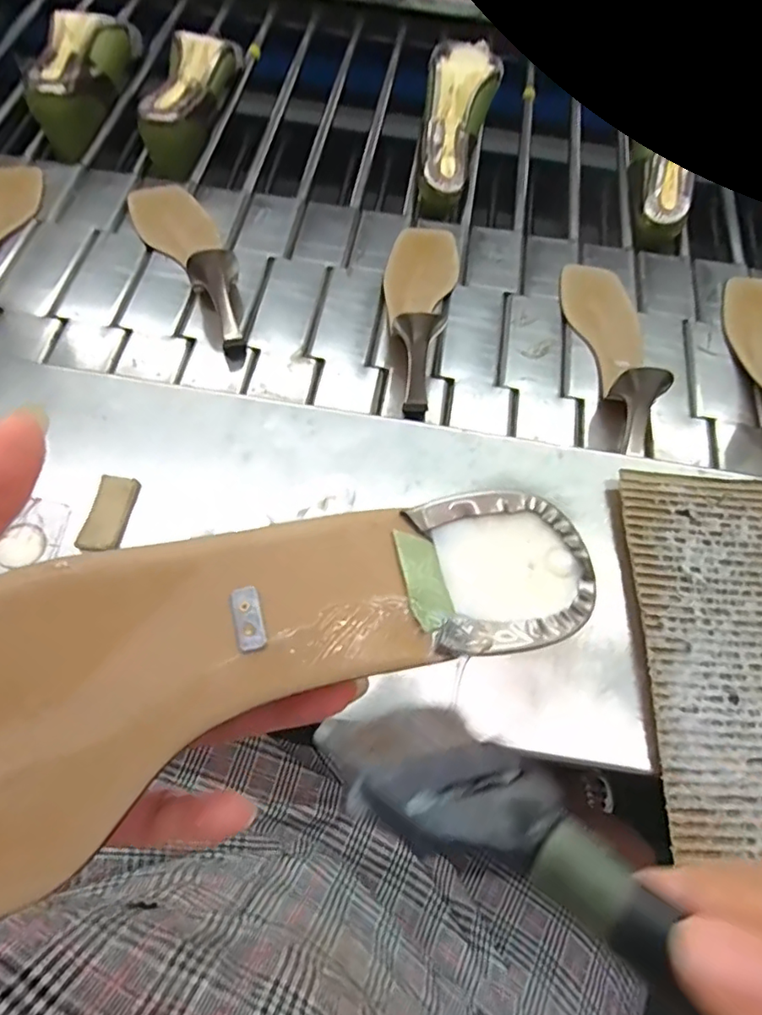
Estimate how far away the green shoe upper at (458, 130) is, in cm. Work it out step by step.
Endpoints: (468, 42), (449, 216)
Physical size ~ 20.9 cm
Size in pixels = sqrt((468 - 449)**2 + (216 - 42)**2) = 175 px
Focal length ~ 570 px
Depth = focal length * physical size / size in pixels = 570 * 20.9 / 175 = 68.1 cm
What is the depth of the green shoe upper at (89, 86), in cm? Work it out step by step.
Endpoints: (126, 21), (57, 159)
Physical size ~ 18.8 cm
Size in pixels = sqrt((126 - 57)**2 + (159 - 21)**2) = 154 px
Depth = focal length * physical size / size in pixels = 570 * 18.8 / 154 = 69.6 cm
